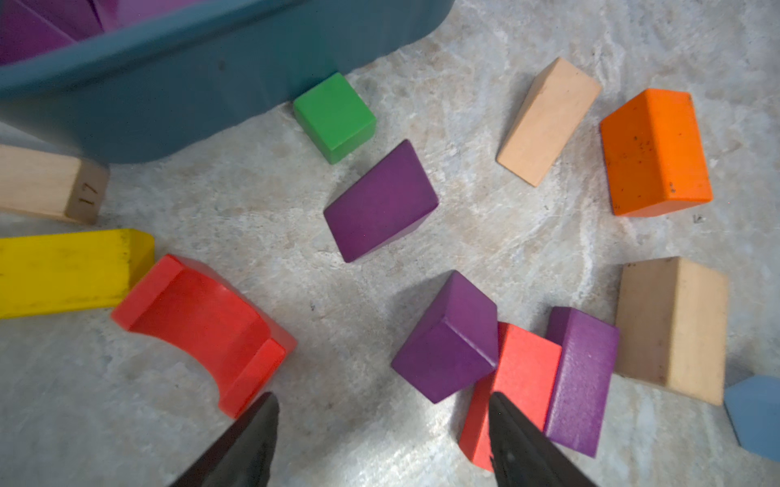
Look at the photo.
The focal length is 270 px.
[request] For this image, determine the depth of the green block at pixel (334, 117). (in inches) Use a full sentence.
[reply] From where the picture was taken, the green block at pixel (334, 117) is about 5.2 inches away.
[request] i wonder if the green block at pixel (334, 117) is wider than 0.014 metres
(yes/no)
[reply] yes
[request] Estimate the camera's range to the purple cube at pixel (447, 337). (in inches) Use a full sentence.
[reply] The z-distance from the camera to the purple cube at pixel (447, 337) is 4.4 inches.
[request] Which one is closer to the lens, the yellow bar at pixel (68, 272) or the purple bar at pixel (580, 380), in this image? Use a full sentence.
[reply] Looking at the yellow bar at pixel (68, 272) and the purple bar at pixel (580, 380), the camera sits closer to the yellow bar.
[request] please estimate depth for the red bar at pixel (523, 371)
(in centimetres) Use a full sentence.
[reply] The camera sees the red bar at pixel (523, 371) at a depth of 12.7 centimetres.
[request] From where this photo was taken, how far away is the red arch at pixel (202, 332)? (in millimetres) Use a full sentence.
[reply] Measured from the camera, the red arch at pixel (202, 332) is 111 millimetres away.
